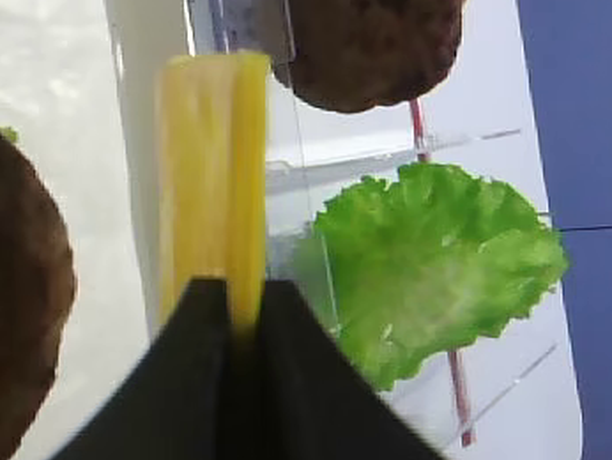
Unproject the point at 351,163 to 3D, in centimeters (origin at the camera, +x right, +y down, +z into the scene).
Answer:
(2.1, -3.1, 40.6)

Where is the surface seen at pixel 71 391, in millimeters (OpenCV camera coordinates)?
(-68, 46, 252)

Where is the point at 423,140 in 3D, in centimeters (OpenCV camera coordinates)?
(6.3, -4.8, 47.2)

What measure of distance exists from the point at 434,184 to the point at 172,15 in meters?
0.117

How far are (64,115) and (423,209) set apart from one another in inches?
5.52

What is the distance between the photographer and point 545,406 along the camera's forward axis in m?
0.591

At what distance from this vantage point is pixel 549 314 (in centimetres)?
61.4

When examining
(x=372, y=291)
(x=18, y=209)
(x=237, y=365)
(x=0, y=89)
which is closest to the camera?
(x=237, y=365)

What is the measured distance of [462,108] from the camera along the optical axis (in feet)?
1.718

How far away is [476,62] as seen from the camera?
1.801ft

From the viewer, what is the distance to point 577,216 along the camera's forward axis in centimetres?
87.9

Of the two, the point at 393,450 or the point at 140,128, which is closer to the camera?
the point at 393,450

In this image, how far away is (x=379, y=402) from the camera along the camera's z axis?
8.7 cm

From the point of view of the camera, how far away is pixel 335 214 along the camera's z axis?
339 millimetres

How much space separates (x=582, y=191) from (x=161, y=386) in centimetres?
83.6

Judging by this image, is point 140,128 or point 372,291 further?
point 372,291

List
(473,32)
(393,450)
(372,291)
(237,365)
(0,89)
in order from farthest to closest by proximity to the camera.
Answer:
(473,32) > (372,291) > (0,89) > (237,365) > (393,450)

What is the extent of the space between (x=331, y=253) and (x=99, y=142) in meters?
0.109

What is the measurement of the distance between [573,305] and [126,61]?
70.8 centimetres

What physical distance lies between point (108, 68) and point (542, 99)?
0.682m

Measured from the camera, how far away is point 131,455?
0.247 ft

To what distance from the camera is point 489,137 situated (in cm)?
54.8
